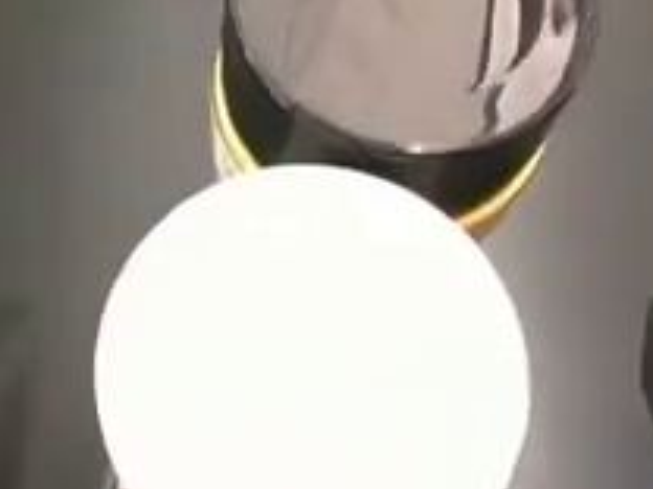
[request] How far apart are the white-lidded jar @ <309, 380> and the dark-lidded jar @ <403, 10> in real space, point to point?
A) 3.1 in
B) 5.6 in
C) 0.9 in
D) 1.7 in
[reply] D
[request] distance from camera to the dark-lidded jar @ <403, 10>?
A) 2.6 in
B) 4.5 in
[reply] B
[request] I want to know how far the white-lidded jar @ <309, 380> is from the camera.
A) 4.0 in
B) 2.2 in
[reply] A
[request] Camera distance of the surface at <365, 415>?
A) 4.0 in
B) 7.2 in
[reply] A
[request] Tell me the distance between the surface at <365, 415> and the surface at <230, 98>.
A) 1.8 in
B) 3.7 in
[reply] A
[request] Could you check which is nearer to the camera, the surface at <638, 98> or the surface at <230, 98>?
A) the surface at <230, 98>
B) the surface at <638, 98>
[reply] A
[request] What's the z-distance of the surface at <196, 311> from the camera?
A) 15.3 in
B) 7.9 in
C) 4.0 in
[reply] C
